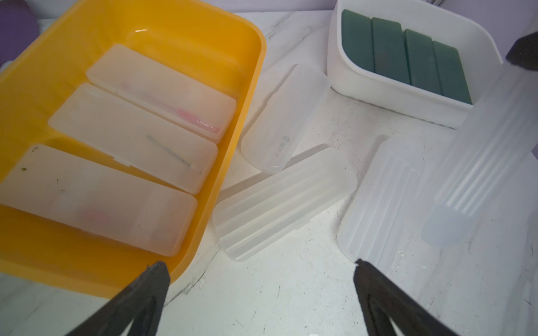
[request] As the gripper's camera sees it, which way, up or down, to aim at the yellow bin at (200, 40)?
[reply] The answer is up.
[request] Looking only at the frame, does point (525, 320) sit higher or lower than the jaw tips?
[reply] In the frame, point (525, 320) appears lower than the jaw tips.
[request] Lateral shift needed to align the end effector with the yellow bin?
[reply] Approximately 11.0 cm to the left.
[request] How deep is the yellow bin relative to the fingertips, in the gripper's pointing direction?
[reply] About 32.0 cm.
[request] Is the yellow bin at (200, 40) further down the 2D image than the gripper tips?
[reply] No.
